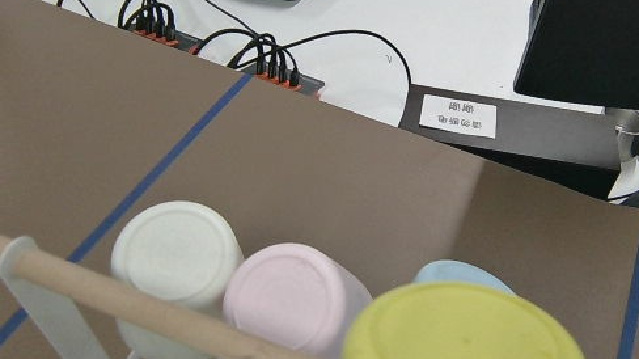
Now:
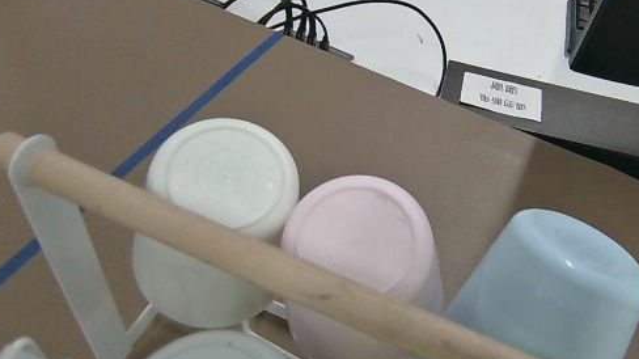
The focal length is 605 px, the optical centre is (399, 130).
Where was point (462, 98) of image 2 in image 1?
[421, 122]
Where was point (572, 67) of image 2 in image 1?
[516, 88]
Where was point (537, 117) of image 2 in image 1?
[492, 133]
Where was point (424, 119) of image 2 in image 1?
[382, 149]
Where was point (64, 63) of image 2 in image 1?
[53, 122]
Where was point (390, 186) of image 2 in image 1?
[312, 252]
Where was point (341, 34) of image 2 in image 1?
[312, 61]
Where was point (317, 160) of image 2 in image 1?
[280, 201]
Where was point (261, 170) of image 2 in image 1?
[205, 246]
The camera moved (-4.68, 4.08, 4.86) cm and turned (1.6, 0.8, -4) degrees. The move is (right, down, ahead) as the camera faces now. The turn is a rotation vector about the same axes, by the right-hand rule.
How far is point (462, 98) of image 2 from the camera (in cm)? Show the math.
Match in image 1: (421, 122)
Lens distortion: small
With the camera's turn undone = (421, 122) rotated by (-1.6, -0.8, 4) degrees = (412, 140)
Parallax in x = 412 - 462 = -50 px
Pixels from centre = 412 - 399 = 13 px
Depth = (focal length * move right - pixels from centre * move ahead) / parallax = (605 * (-4.68) - 13 * 4.86) / (-50) = (-2831.4 - 63.18) / (-50) = -2894.58 / (-50) = 57.9 cm
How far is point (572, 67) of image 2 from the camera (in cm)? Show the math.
Match in image 1: (516, 88)
Lens distortion: small
With the camera's turn undone = (516, 88) rotated by (-1.6, -0.8, 4) degrees = (509, 113)
Parallax in x = 509 - 572 = -63 px
Pixels from centre = 509 - 399 = 110 px
Depth = (focal length * move right - pixels from centre * move ahead) / parallax = (605 * (-4.68) - 110 * 4.86) / (-63) = (-2831.4 - 534.6) / (-63) = -3366 / (-63) = 53.4 cm
